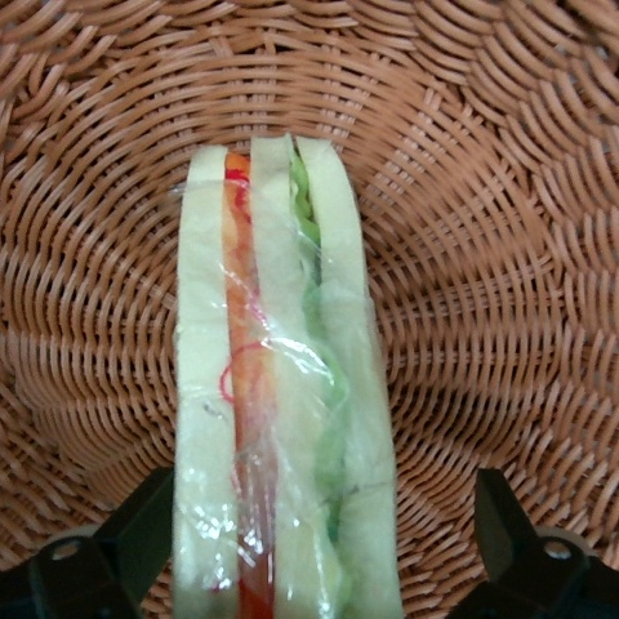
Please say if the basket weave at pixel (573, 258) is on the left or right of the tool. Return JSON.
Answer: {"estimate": "right"}
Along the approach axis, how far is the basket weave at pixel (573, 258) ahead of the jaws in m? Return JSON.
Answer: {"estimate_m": 0.028}
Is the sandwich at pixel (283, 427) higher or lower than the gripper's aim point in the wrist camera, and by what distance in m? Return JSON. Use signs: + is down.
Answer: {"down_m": -0.037}
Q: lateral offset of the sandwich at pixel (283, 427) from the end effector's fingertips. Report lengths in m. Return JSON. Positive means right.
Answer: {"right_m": -0.007}
